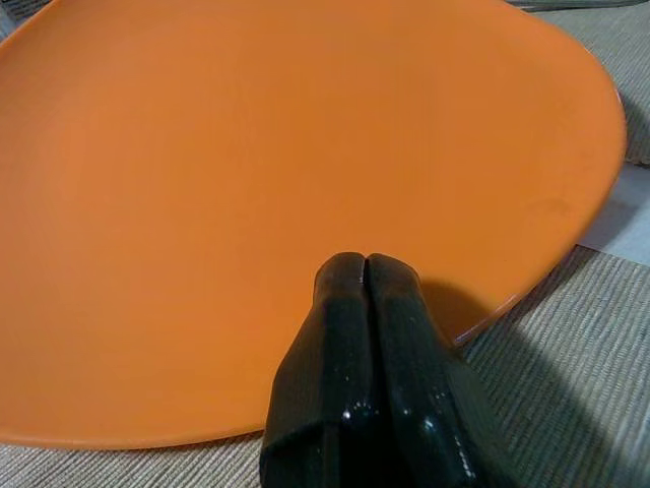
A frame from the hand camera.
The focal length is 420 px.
| depth at pixel column 616, row 311 | 99 millimetres. |
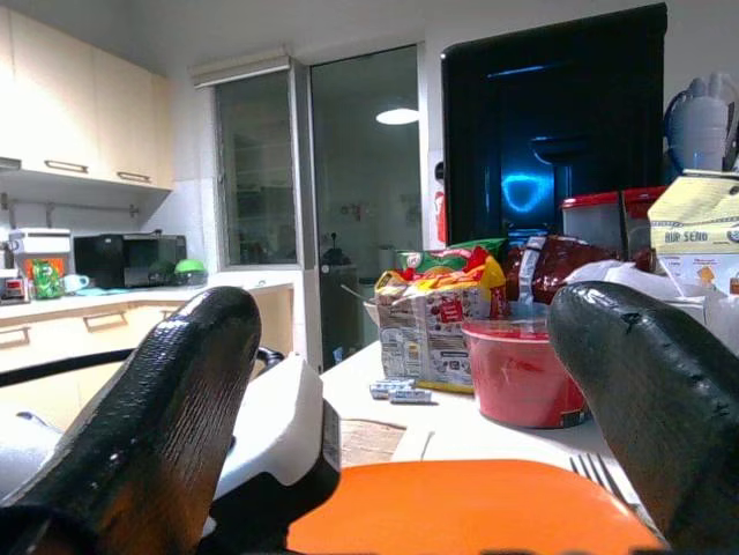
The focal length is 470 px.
| depth at pixel column 499, row 474 | 289 millimetres. |
